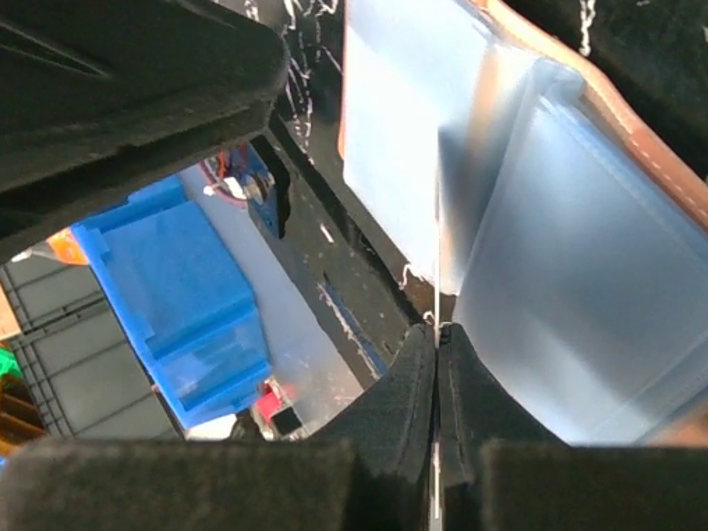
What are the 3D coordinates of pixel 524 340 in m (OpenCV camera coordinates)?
(0.044, 0.019, 0.149)

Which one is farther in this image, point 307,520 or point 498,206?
point 498,206

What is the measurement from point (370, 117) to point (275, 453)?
15.4 centimetres

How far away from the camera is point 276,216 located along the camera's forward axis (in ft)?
1.205

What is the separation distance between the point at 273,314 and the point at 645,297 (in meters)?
0.470

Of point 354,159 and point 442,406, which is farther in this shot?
point 354,159

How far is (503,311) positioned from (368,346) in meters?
0.198

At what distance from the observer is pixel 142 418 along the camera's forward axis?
2243 millimetres

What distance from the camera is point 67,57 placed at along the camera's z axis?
11.7 centimetres

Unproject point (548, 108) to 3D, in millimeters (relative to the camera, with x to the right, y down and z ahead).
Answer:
(38, -31, 113)

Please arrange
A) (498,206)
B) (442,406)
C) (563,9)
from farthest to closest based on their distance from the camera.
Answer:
1. (498,206)
2. (563,9)
3. (442,406)

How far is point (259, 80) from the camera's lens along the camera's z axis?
131 mm

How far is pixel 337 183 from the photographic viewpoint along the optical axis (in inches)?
10.61

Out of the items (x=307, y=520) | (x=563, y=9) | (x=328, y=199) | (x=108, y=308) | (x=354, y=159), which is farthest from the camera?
(x=108, y=308)

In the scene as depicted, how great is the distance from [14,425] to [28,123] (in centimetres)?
228.7

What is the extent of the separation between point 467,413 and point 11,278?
2.625m

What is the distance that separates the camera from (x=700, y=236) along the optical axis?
96 millimetres

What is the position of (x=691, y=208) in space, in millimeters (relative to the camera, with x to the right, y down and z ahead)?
(59, -10, 98)

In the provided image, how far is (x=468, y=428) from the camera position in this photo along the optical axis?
0.263 ft

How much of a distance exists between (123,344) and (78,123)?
7.786 feet

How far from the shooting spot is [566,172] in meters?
0.114

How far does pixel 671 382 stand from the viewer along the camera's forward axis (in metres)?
0.111

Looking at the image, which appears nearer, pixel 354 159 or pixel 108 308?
pixel 354 159
